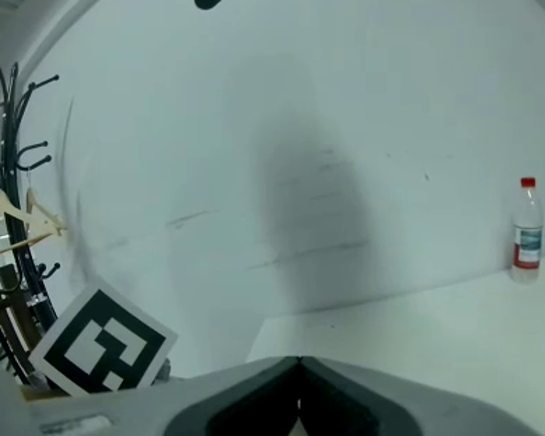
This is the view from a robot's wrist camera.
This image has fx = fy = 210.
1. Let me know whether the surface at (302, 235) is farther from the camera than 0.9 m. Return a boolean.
false
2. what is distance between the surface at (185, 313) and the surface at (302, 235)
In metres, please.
0.407 m
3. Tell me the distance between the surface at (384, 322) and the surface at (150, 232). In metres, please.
0.622 m
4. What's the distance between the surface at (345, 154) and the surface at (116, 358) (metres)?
0.466 m
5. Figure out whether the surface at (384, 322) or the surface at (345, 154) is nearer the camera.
the surface at (384, 322)
